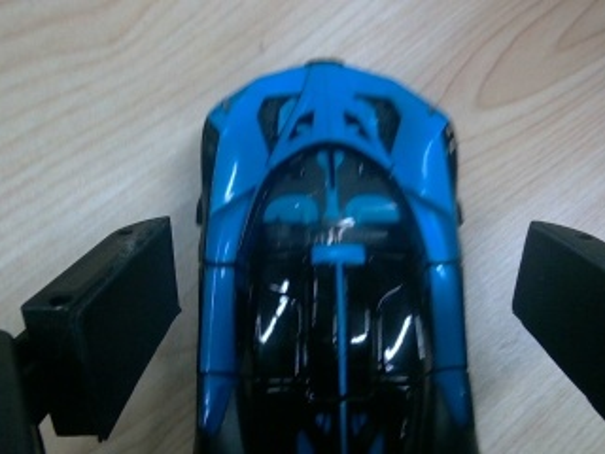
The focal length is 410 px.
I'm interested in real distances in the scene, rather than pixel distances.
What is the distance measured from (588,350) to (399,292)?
0.04m

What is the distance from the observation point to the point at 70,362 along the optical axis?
2.50 inches

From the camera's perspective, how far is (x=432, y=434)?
0.244 ft

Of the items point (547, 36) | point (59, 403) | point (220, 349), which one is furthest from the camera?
point (547, 36)

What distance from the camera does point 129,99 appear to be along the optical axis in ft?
0.45

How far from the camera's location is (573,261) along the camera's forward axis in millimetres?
78

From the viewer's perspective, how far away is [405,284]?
0.09m

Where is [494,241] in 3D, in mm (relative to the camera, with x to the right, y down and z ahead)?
(60, 4, 126)

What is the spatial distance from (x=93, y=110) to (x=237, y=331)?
3.78 inches

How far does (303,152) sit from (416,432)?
0.07m

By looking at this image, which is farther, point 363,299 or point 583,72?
point 583,72

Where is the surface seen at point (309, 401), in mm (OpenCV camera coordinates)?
(1, 32, 74)

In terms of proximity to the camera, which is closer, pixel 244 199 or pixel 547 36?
pixel 244 199

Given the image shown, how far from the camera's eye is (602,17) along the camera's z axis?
5.76 inches

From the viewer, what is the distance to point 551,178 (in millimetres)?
131

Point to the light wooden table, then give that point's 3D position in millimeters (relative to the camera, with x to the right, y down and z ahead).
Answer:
[50, 114], at (-83, -37, 135)

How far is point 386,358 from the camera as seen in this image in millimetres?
77

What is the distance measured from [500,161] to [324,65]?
0.07 meters
